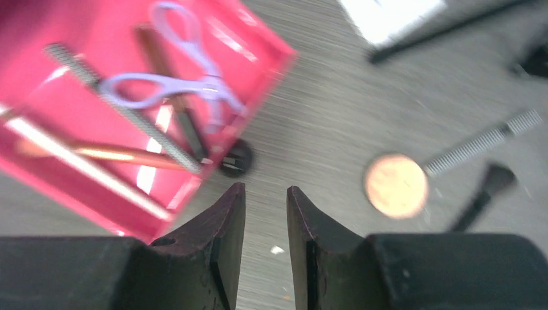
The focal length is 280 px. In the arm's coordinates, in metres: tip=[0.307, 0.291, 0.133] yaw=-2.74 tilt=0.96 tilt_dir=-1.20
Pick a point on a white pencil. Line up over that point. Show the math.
White pencil: pixel (16, 123)
Going straight down, the gripper lands at: (261, 187)
Error right in the picture ≈ -0.157 m
Error up in the picture ≈ 0.043 m
Picture right, in the arm's axes = (cos(yaw), sin(yaw)) = (cos(-2.74), sin(-2.74)) = (-0.920, -0.391)
Picture up, in the arm's axes = (-sin(yaw), cos(yaw)) = (0.391, -0.920)
Move = error right * picture right + error up * picture up = -0.157 * (-0.920, -0.391) + 0.043 * (0.391, -0.920) = (0.161, 0.022) m
New position = tip + move = (0.307, 0.291) + (0.161, 0.022) = (0.468, 0.313) m
Distance to move = sqrt(0.161^2 + 0.022^2) = 0.162 m
Lined up before the move (within 0.02 m)? 0.162 >= 0.02, so no
